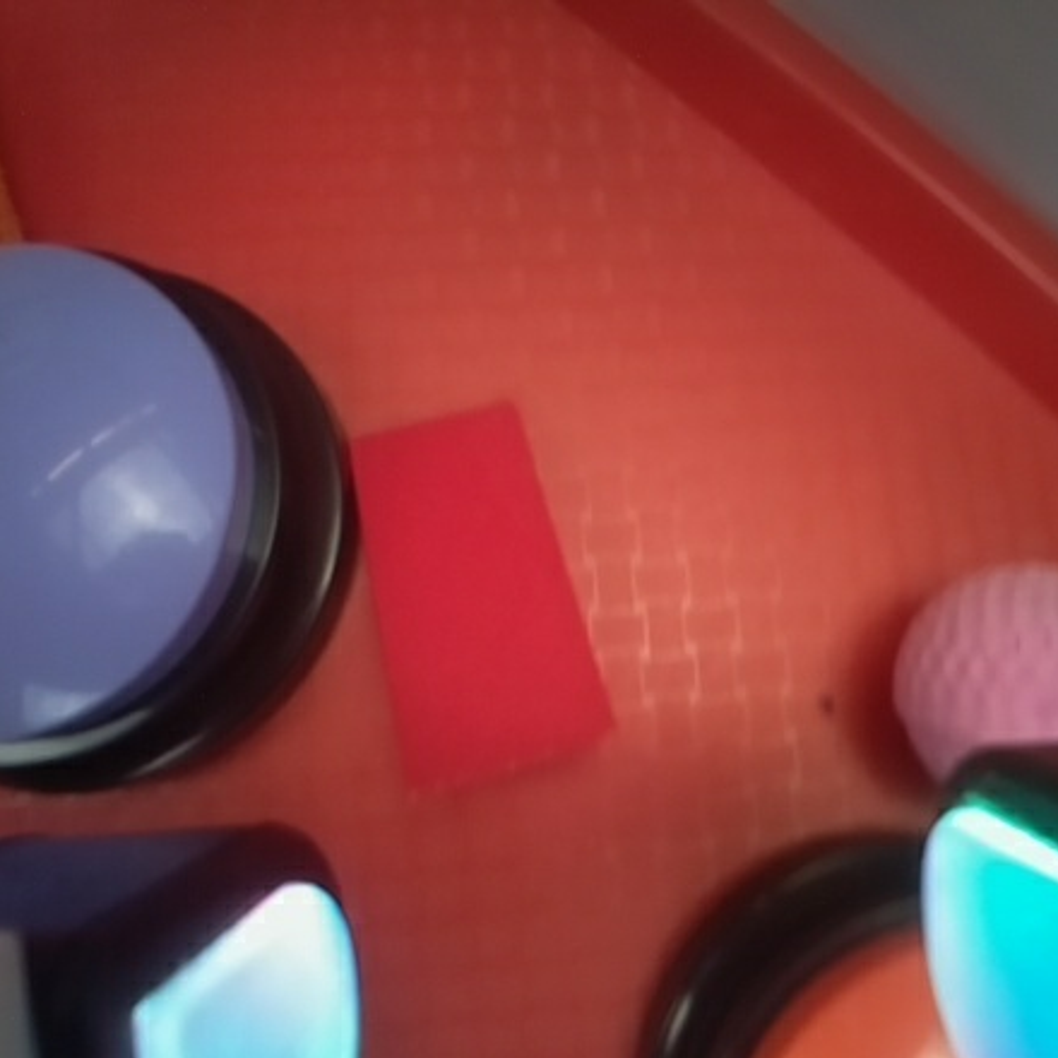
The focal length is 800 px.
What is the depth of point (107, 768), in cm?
11.2
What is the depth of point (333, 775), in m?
0.127
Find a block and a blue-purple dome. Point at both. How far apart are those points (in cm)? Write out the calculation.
Block: pixel (477, 595), depth ≈ 12.1 cm
Blue-purple dome: pixel (63, 494), depth ≈ 9.7 cm
Gap across the image ≈ 5.0 cm
Depth gap = 12.1 − 9.7 = 2.4 cm
Straight-line distance = √(gap across the image² + depth gap²) = √(5.0² + 2.4²) = 5.5 cm
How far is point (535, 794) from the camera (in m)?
0.132
